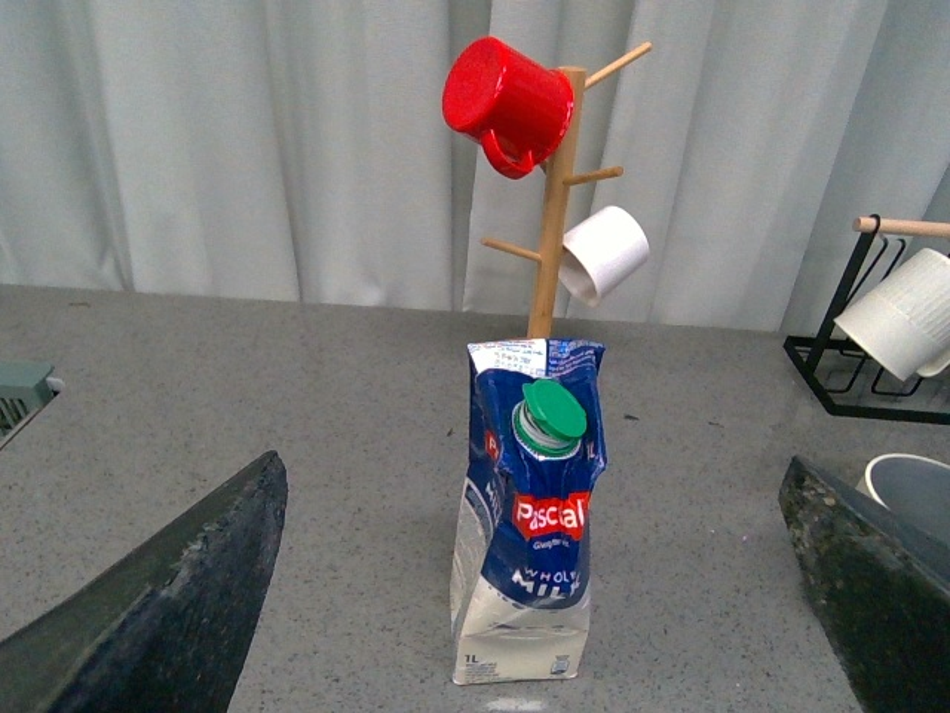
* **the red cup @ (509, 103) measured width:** 9.4 cm
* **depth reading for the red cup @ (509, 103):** 40.3 cm
